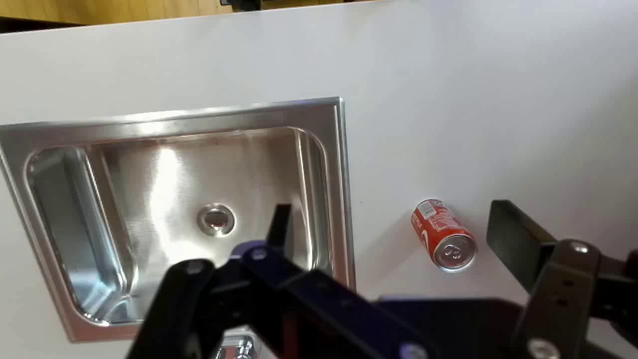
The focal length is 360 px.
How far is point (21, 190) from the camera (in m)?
0.517
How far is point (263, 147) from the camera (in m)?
0.597
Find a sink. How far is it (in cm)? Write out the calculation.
Location: (336, 199)
Endpoints: (26, 235), (350, 208)
Span in the image = √((350 − 26)² + (235 − 208)²) = 325 px
Actual span ≈ 48.2 cm
Depth = focal length × actual span / span in the image = 360 × 48.2 / 325 = 53.4 cm
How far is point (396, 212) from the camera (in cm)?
53.9
